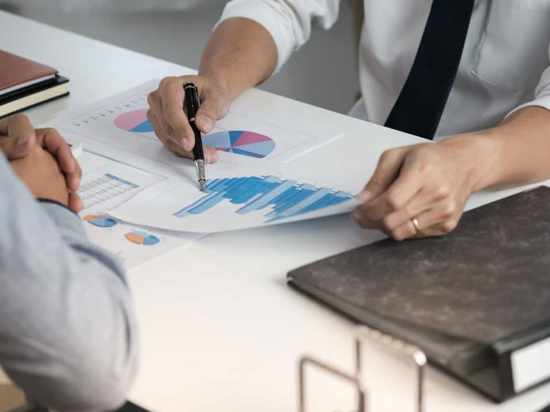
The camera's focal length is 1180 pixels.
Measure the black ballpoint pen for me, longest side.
I'd say 13 centimetres.

